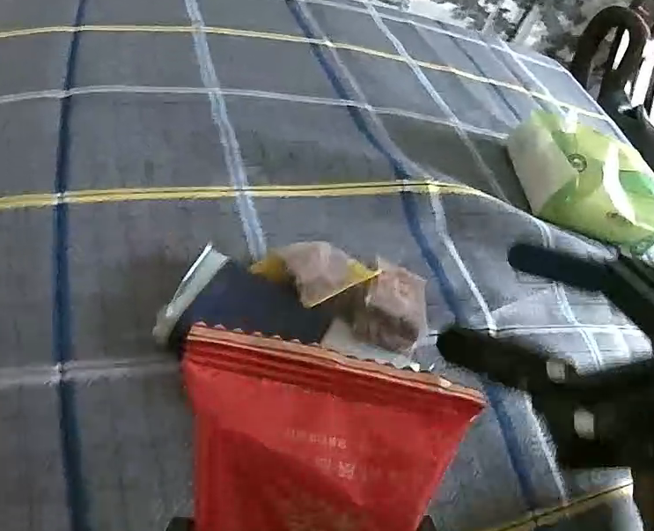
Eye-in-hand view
**Question:** Tell which is farther away: the spot at pixel 69,298 or the red snack packet seen at 314,527. (Use "none" if it's out of view.)
**Answer:** The spot at pixel 69,298 is more distant.

**Question:** I need the actual distance from the plaid tablecloth seen at 94,289 to the spot at pixel 172,173, not the on-screen one. Report lengths in centimetres. (Use "none" if it's out of view.)
**Answer:** roughly 9.6cm

**Question:** Estimate the distance between the camera and the green tissue pack. Report lengths in centimetres. (Use "none" if it's out of view.)
**Answer:** Roughly 38.6cm.

